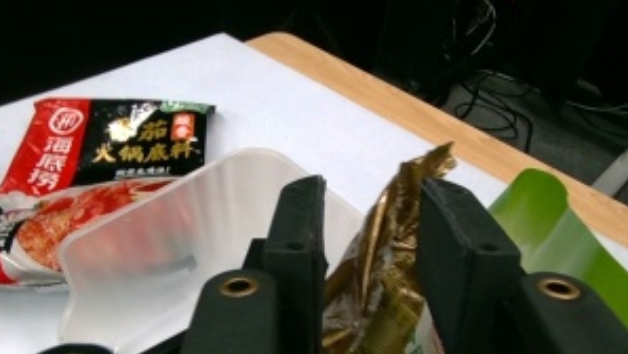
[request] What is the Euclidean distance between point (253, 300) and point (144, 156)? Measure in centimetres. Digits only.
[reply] 32.8
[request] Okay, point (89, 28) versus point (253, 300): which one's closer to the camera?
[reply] point (253, 300)
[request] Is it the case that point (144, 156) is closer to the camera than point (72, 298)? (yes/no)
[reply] No
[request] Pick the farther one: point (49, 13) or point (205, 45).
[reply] point (49, 13)
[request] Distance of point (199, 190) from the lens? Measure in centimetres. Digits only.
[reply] 25.9
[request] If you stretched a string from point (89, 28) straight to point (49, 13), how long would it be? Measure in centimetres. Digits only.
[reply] 9.1
